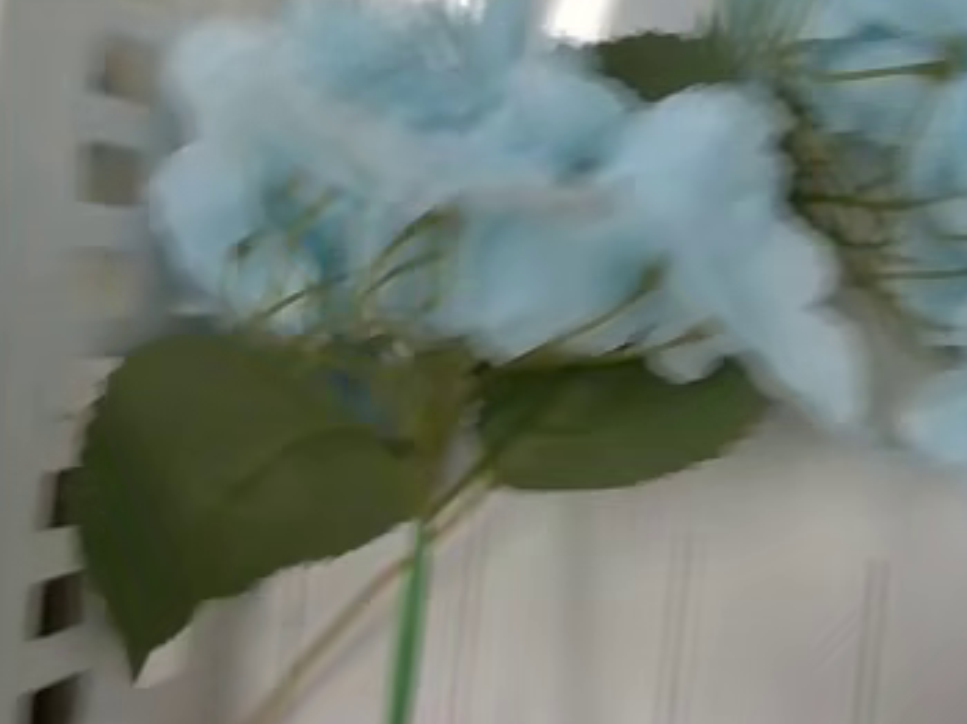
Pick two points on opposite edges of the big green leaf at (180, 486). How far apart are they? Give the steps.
Real span ≈ 7.0 cm
Opposite edges: (81, 543), (336, 399)
Apparent span = √((336 − 81)² + (543 − 399)²) = 293 px
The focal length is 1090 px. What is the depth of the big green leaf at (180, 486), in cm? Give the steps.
Depth = focal length × real span ÷ apparent span = 1090 × 7.0 ÷ 293 = 26.0 cm
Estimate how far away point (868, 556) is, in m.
0.286
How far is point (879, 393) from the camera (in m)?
0.282
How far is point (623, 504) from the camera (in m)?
0.296
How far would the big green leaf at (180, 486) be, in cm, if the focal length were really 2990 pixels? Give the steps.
Depth = focal length × real span ÷ apparent span = 2990 × 7.0 ÷ 293 = 71.4 cm
